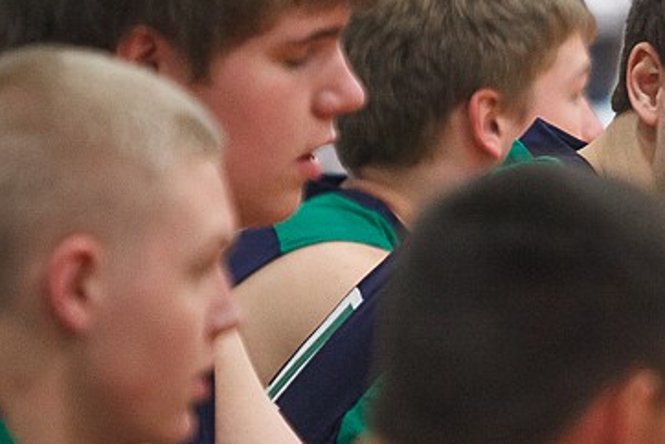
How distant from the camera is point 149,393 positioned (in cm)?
371

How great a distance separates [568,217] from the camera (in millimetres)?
3179

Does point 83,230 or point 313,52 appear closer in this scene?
point 83,230

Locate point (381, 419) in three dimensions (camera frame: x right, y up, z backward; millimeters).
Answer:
(39, -157, -3224)

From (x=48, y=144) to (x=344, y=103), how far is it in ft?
4.27

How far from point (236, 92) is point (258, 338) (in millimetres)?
1269

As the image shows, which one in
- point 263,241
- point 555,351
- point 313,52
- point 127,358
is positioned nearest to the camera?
point 555,351

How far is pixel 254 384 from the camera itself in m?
5.06

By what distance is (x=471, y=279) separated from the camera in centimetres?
315

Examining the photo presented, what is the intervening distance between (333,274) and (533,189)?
9.29 feet

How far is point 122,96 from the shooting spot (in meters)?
3.73

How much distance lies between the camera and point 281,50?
491cm

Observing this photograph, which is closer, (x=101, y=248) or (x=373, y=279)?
(x=101, y=248)

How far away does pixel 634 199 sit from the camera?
3.27 meters

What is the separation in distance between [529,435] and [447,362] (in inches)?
3.4

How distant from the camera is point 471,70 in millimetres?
6443

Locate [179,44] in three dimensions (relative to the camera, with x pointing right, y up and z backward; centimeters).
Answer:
(-18, 21, -480)

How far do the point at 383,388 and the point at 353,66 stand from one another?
129 inches

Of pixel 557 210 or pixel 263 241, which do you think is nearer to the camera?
pixel 557 210

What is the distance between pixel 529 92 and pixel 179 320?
2.92m

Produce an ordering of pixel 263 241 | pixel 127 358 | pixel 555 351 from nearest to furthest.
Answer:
1. pixel 555 351
2. pixel 127 358
3. pixel 263 241

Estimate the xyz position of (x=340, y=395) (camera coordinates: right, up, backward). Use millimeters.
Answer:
(11, -236, -5506)

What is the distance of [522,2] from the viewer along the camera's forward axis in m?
6.56
